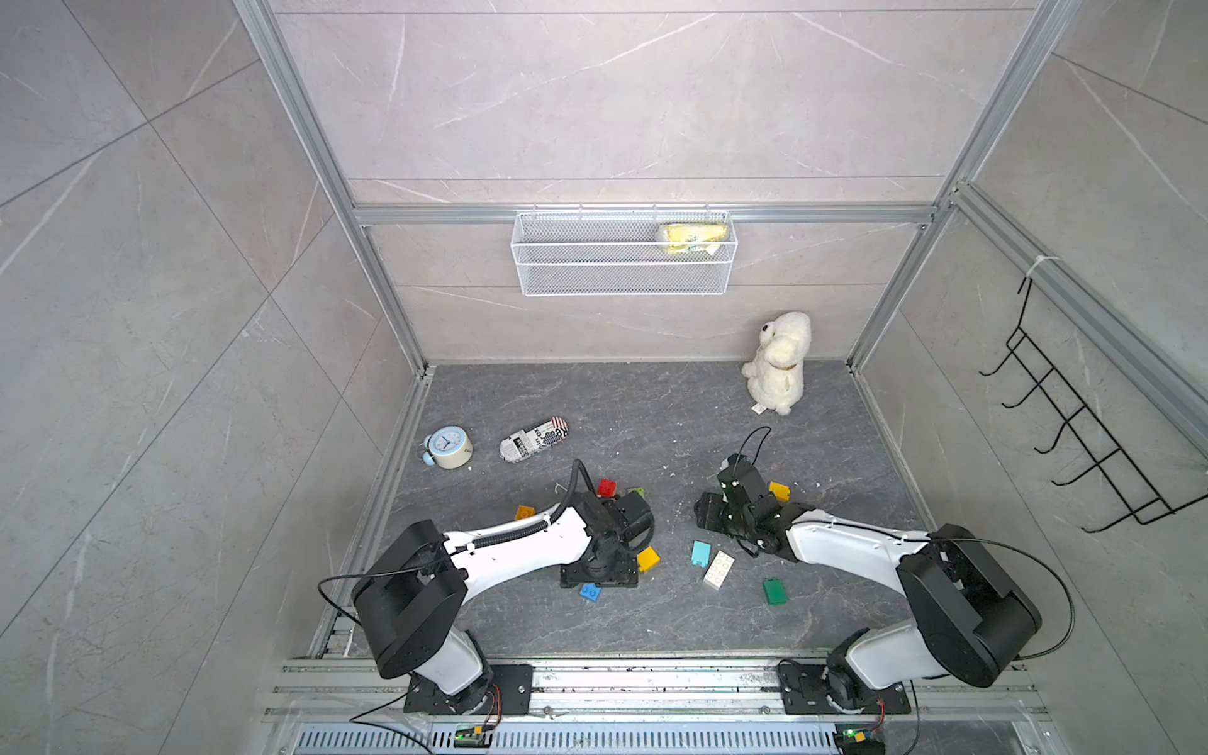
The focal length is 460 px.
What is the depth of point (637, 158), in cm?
86.6
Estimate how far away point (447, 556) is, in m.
0.46
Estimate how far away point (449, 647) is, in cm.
54.0
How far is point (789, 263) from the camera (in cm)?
104.4
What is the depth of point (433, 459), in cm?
100.1
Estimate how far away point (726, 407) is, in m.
1.14
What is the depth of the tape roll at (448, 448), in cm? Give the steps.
Opposite edges: (423, 448), (472, 448)
Physical span ~ 10.4 cm
Span in the image = 472 - 423 = 49 px
Depth = focal length * physical span / span in the image = 460 * 10.4 / 49 = 97.6 cm
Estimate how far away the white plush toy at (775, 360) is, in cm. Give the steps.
Opposite edges: (768, 408), (782, 313)
Physical span ~ 22.6 cm
Span in the image = sqrt((782 - 768)**2 + (408 - 313)**2) = 96 px
Depth = focal length * physical span / span in the image = 460 * 22.6 / 96 = 108.3 cm
